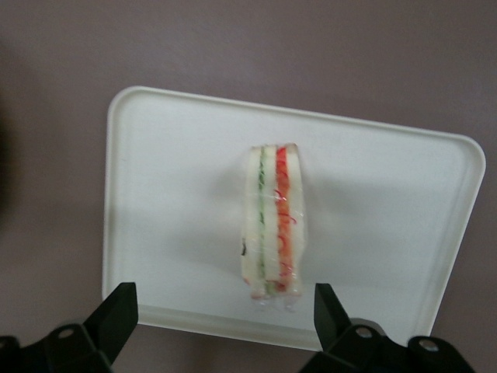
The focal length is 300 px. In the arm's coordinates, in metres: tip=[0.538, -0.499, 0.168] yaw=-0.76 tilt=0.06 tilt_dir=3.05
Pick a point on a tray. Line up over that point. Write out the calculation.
Tray: at (390, 190)
Spot straight below the gripper: (241, 224)
Error right in the image ≈ 0.154 m
Error up in the image ≈ 0.018 m
Image right, in the arm's axes = (cos(yaw), sin(yaw)) = (cos(-0.76), sin(-0.76)) = (0.725, -0.689)
Image up, in the arm's axes = (-sin(yaw), cos(yaw)) = (0.689, 0.725)
Move = error right * image right + error up * image up = 0.154 * (0.725, -0.689) + 0.018 * (0.689, 0.725) = (0.124, -0.093) m
New position = tip + move = (0.538, -0.499) + (0.124, -0.093) = (0.662, -0.592) m
Length of the move = sqrt(0.124^2 + (-0.093)^2) = 0.155 m
Lined up to begin with (within 0.02 m)? 0.155 >= 0.02, so no
